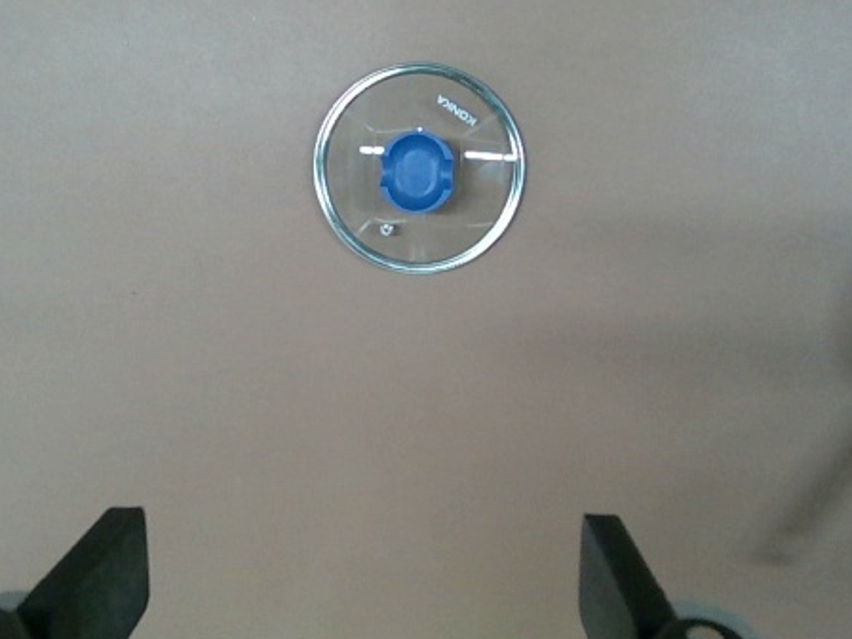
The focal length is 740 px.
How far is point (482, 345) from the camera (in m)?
0.641
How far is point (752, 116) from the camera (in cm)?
59.2
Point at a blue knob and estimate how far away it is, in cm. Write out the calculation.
Pixel: (415, 164)
Opposite edges: (417, 130), (417, 212)
Size in the image = 212 - 130 = 82 px
Actual size ≈ 6.1 cm
Distance from the camera = focal length * actual size / size in the image = 740 * 6.1 / 82 = 55.0 cm
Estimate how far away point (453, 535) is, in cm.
67.7
